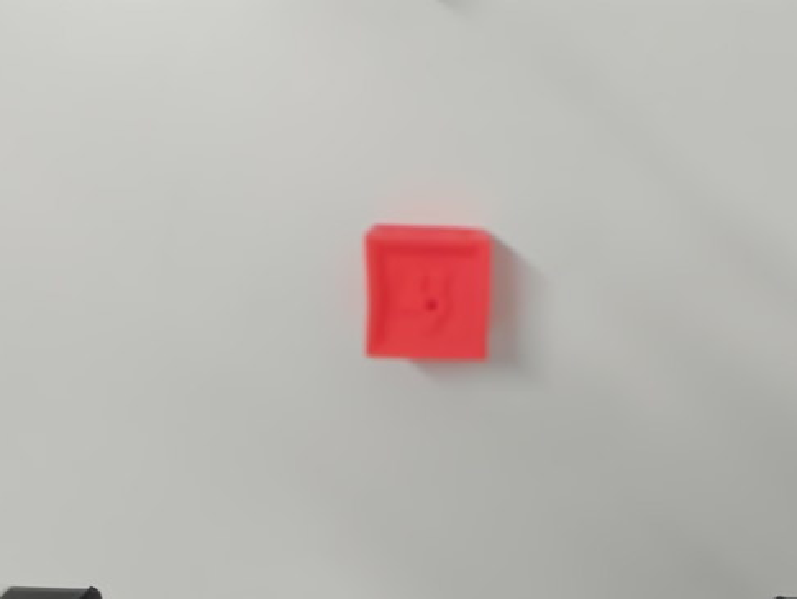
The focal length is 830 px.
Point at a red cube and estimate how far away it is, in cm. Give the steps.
Position in the image: (427, 271)
Opposite edges: (425, 359), (429, 229)
Size in pixels = √((429 - 425)² + (359 - 229)²) = 130 px
Physical size ≈ 5.6 cm
Depth = focal length × physical size / size in pixels = 830 × 5.6 / 130 = 35.8 cm
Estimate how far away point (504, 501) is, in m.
0.434
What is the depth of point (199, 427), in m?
0.421
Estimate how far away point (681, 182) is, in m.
0.391
